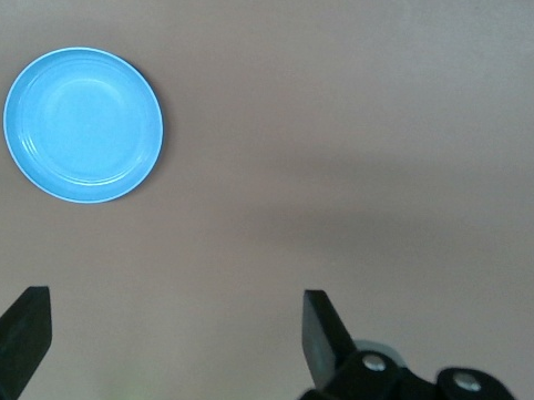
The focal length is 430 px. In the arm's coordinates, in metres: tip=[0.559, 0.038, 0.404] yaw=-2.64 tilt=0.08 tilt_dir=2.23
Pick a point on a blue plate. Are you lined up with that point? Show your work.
Blue plate: at (81, 111)
Spot straight below the gripper: (193, 127)
Gap right in the image: about -0.144 m
Gap up in the image: about 0.023 m
Image right, in the arm's axes = (cos(yaw), sin(yaw)) = (cos(-2.64), sin(-2.64)) = (-0.877, -0.481)
Image up, in the arm's axes = (-sin(yaw), cos(yaw)) = (0.481, -0.877)
Move = gap right * image right + gap up * image up = -0.144 * (-0.877, -0.481) + 0.023 * (0.481, -0.877) = (0.137, 0.049) m
New position = tip + move = (0.559, 0.038) + (0.137, 0.049) = (0.696, 0.087) m
Distance to move = sqrt(0.137^2 + 0.049^2) = 0.145 m
Lined up (within 0.02 m)? 0.145 >= 0.02, so no
